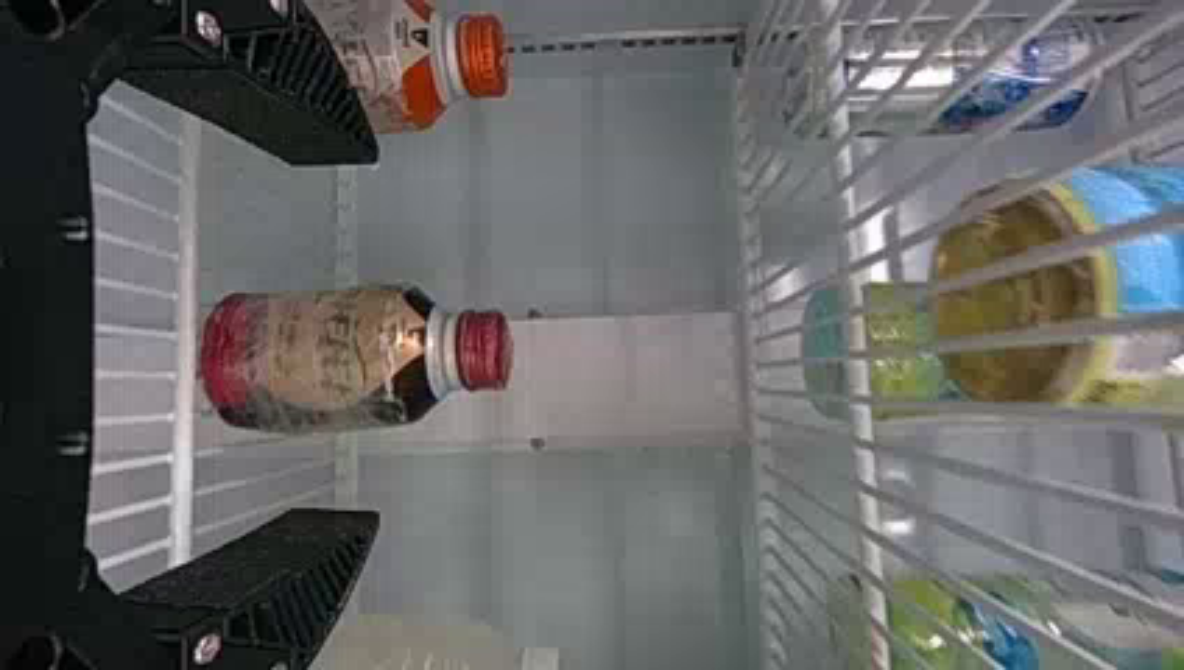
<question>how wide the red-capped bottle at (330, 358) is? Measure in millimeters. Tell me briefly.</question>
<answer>A grasp on the red-capped bottle at (330, 358) requires a jaw opening of about 62mm.</answer>
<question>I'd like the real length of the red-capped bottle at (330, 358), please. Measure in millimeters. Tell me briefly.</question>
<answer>At its longest, the red-capped bottle at (330, 358) measures roughly 131mm.</answer>
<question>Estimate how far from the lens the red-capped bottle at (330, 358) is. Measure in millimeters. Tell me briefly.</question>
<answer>The camera is separated from the red-capped bottle at (330, 358) by 253mm.</answer>
